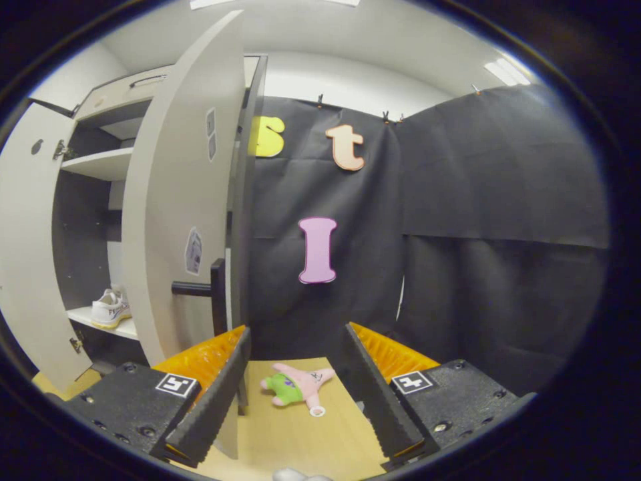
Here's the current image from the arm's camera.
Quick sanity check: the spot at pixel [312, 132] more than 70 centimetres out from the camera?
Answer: Yes
